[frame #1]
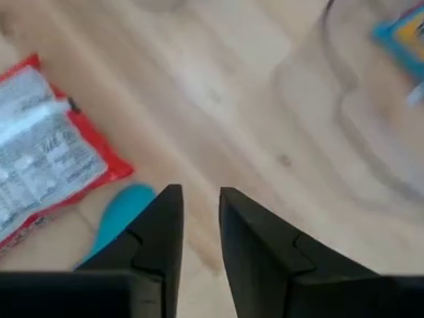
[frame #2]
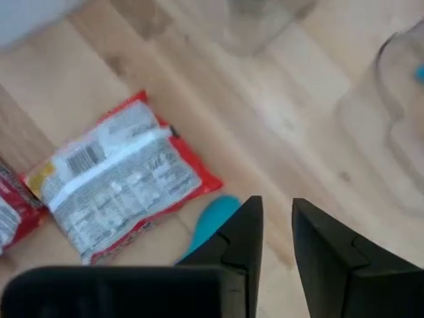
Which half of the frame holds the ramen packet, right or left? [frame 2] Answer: left
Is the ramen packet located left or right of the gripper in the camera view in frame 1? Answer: left
